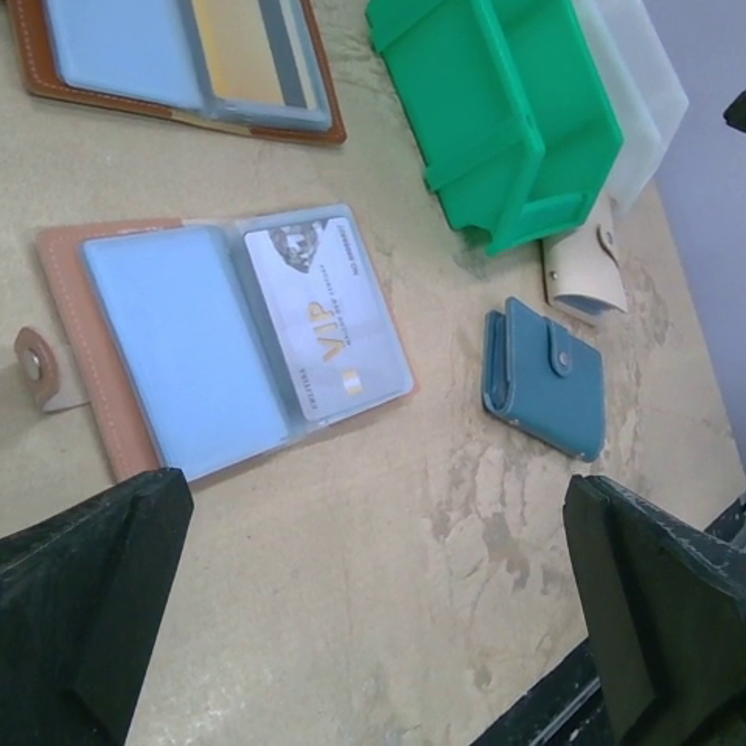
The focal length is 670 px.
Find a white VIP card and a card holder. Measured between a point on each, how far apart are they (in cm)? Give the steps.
White VIP card: at (338, 338), depth ~ 30.3 cm
Card holder: at (543, 373), depth ~ 41.7 cm
Offset in the image plane ~ 11.7 cm
Depth offset = 41.7 - 30.3 = 11.4 cm
Total distance = sqrt(offset in the image plane**2 + depth offset**2) = sqrt(11.7**2 + 11.4**2) = 16.3 cm
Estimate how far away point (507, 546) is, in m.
0.384
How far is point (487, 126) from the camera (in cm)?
37.2
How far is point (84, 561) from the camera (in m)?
0.101
